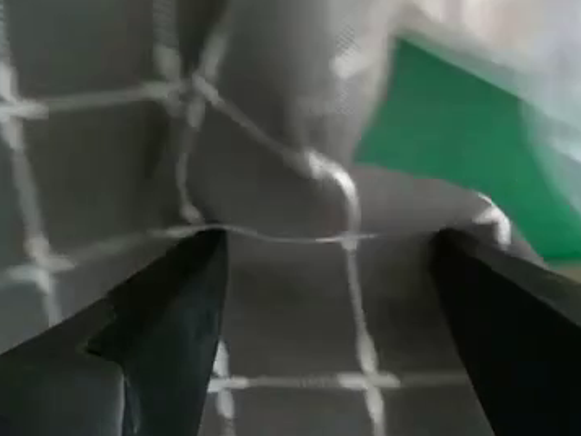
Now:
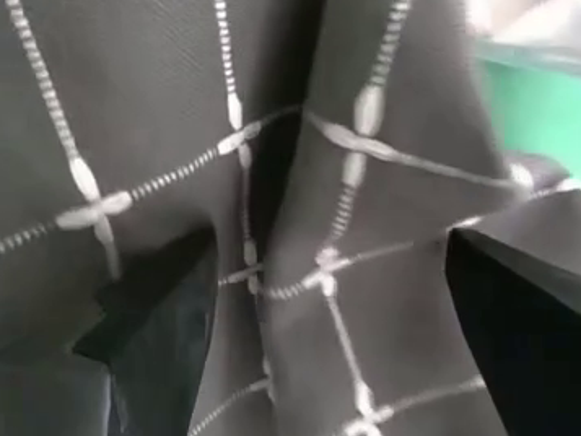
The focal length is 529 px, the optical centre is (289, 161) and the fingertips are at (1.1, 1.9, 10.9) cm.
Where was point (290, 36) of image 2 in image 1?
out of view
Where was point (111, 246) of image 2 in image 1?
[20, 153]
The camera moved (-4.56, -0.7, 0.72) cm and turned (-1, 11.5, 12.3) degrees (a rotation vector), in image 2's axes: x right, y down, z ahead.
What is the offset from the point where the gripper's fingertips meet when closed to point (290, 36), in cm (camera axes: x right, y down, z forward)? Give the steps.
Same point in image 1: out of view, so can't triangulate
Estimated depth ≈ 9.4 cm
Right of the camera = (x - centre x) * depth / focal length = (290 - 289) * 9.4 / 529 = 0.0 cm
Down from the camera = (y - centre y) * depth / focal length = (36 - 161) * 9.4 / 529 = -2.2 cm
From the fingertips = (right, down, depth) - fingertips = (0.0, -2.2, 9.4) - (1.1, 1.9, 10.9) = (-1.1, -4.1, -1.5) cm
Is that point where the fingertips would close? no
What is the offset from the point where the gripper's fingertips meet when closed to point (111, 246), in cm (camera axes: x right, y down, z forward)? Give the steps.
Same point in image 1: (20, 153)
Lens distortion: small
With the camera's turn undone = (20, 153) rotated by (1, -11.5, -12.3) degrees = (-126, 220)
Shift in x = -126 - 111 = -237 px
Pixels from centre = -126 - 289 = -415 px
Depth = (focal length * move right - pixels from centre * move ahead) / shift = (529 * (-4.56) - (-415) * 0.72) / (-237) = (-2412.24 - (-298.8)) / (-237) = -2113.44 / (-237) = 8.9 cm
Right of the camera = (x - centre x) * depth / focal length = (111 - 289) * 8.9 / 529 = -3.0 cm
Down from the camera = (y - centre y) * depth / focal length = (246 - 161) * 8.9 / 529 = 1.4 cm
From the fingertips = (right, down, depth) - fingertips = (-3.0, 1.4, 8.9) - (1.1, 1.9, 10.9) = (-4.1, -0.5, -2.0) cm
Is that point where the fingertips would close? maybe
